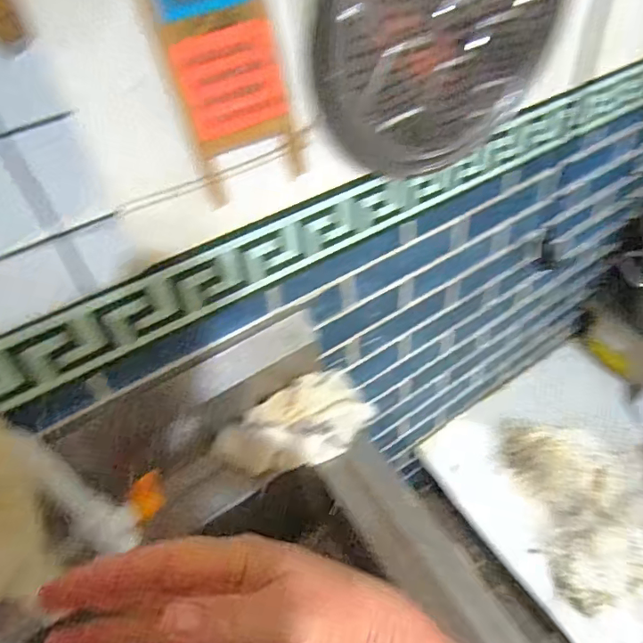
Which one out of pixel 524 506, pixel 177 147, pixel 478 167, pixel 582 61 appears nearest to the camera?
pixel 177 147

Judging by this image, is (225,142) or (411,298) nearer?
(225,142)

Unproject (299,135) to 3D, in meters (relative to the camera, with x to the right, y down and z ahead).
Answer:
(-0.022, -0.196, 0.517)

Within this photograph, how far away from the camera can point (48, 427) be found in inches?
23.24

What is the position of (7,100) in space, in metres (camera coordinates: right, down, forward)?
(-0.234, -0.169, 0.387)

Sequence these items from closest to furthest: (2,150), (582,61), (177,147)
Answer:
(2,150) → (177,147) → (582,61)

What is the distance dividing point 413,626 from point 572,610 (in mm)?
968

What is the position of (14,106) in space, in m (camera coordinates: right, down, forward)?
(-0.232, -0.167, 0.393)

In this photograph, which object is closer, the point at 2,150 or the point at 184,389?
the point at 2,150

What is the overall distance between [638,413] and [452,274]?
0.71 metres

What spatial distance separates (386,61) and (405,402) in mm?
714

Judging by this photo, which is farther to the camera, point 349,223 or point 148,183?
point 349,223

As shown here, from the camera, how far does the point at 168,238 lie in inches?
21.16

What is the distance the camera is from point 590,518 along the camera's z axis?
1116 mm

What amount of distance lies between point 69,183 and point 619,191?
3.504 feet

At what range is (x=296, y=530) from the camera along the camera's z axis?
0.72m

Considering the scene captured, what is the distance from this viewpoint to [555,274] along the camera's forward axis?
110.8 cm

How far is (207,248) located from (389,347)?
436 millimetres

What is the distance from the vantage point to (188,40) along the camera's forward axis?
0.40 m

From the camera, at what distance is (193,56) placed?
1.331 ft

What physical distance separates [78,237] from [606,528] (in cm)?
113.3

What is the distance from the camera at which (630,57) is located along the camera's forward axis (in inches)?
29.73

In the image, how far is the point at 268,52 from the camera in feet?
1.43
